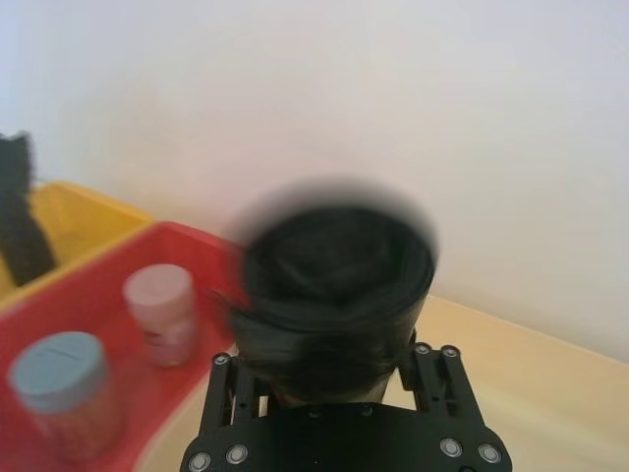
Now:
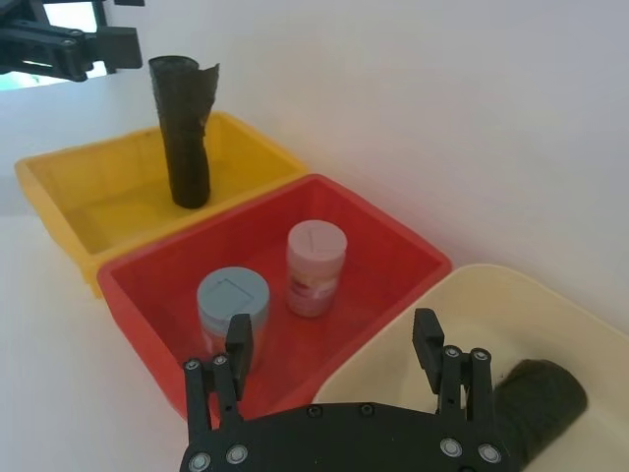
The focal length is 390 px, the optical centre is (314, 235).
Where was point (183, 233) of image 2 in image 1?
[5, 314]
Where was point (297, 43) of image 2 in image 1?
[120, 100]
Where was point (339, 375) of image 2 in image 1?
[182, 413]
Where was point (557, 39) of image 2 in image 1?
[326, 57]
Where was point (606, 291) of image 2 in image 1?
[438, 263]
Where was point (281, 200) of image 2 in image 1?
[126, 254]
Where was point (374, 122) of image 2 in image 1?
[210, 160]
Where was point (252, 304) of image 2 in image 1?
[79, 367]
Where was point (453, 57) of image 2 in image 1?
[254, 87]
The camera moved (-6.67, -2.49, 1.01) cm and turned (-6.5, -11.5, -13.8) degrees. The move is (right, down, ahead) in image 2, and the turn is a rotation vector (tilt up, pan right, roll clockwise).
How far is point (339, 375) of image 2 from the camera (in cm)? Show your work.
Match in image 1: (182, 413)
Lens distortion: small
Corrected for the turn = (182, 413) rotated by (6.5, 11.5, 13.8) degrees = (238, 331)
Disparity in x = 238 - 339 = -101 px
Pixels from centre = 238 - 314 = -76 px
Depth = (focal length * move right - pixels from centre * move ahead) / disparity = (390 * (-6.67) - (-76) * 1.01) / (-101) = (-2601.3 - (-76.76)) / (-101) = -2524.54 / (-101) = 25.0 cm
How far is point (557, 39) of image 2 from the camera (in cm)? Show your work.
Match in image 1: (326, 57)
Lens distortion: small
Corrected for the turn = (326, 57) rotated by (6.5, 11.5, 13.8) degrees = (461, 11)
Disparity in x = 461 - 557 = -96 px
Pixels from centre = 461 - 314 = 147 px
Depth = (focal length * move right - pixels from centre * move ahead) / disparity = (390 * (-6.67) - 147 * 1.01) / (-96) = (-2601.3 - 148.47) / (-96) = -2749.77 / (-96) = 28.6 cm
